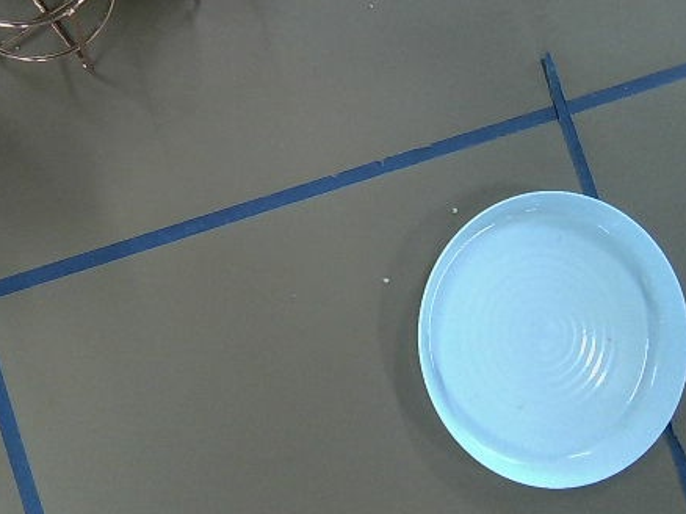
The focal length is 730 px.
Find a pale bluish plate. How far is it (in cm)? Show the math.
Position in the image: (556, 340)
Edge pixels: (540, 194), (567, 485)
Size in the image = sqrt((567 - 540)^2 + (485 - 194)^2) = 292 px
Physical size ≈ 18.5 cm
Depth = focal length * physical size / size in the image = 730 * 18.5 / 292 = 46.2 cm
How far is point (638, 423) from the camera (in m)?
0.466
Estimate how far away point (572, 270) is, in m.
0.476
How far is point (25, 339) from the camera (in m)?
0.428
